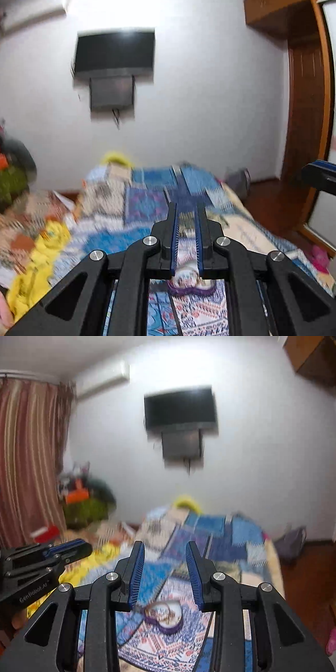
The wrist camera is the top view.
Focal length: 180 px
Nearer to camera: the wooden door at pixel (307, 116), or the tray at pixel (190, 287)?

The tray.

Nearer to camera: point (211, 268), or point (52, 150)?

Point (211, 268).

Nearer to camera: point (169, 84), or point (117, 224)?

Point (117, 224).

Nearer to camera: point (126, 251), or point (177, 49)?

Point (126, 251).

